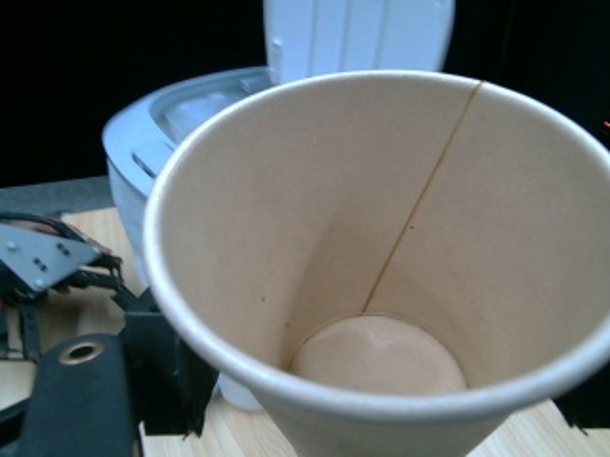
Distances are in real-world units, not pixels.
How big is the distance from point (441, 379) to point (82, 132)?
160.5cm

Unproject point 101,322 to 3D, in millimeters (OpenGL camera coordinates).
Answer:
(-216, -101, -456)

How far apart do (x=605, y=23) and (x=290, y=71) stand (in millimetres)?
1377

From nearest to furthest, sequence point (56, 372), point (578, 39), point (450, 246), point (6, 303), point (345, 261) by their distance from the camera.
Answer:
point (56, 372) < point (450, 246) < point (345, 261) < point (6, 303) < point (578, 39)

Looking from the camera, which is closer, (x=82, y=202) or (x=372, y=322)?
(x=372, y=322)

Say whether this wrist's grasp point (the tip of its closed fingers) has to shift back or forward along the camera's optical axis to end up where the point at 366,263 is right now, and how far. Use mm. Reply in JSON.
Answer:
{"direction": "forward", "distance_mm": 38}

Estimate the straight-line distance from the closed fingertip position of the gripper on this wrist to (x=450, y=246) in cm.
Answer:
3.0

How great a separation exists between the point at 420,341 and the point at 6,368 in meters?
0.428

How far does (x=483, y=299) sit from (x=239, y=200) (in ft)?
0.247

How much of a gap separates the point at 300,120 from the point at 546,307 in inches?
2.67

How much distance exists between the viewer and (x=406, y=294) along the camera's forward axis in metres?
0.155

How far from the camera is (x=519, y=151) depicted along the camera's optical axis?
0.086 meters

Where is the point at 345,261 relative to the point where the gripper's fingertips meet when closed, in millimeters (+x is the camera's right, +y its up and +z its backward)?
(-2, -5, -36)

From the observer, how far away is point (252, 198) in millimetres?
96

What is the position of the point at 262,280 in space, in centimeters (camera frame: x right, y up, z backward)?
(-1.2, -1.4, -11.5)

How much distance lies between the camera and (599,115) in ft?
4.332

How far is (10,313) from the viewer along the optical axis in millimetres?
417

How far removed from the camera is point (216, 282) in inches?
3.39

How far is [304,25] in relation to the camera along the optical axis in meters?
0.321

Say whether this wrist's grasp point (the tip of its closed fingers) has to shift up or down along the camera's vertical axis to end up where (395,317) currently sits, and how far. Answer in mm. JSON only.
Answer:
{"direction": "down", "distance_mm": 29}

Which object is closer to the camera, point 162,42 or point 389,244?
point 389,244

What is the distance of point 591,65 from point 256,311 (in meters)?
1.604

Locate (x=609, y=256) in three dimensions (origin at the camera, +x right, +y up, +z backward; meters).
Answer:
(0.050, -0.005, -0.064)

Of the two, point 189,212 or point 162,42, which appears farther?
point 162,42

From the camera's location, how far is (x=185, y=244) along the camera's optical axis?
0.249ft

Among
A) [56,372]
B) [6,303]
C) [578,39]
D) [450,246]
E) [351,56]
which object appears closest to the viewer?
[56,372]

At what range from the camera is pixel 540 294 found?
3.38 inches
